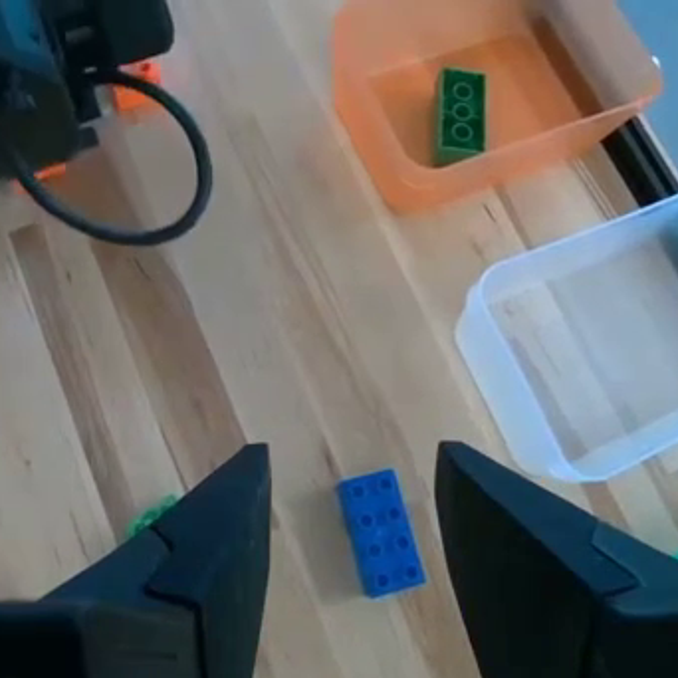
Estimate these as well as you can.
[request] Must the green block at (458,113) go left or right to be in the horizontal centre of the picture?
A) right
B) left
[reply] B)
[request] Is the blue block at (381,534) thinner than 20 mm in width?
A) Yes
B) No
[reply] B)
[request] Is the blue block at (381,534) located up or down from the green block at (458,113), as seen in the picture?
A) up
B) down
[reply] B)
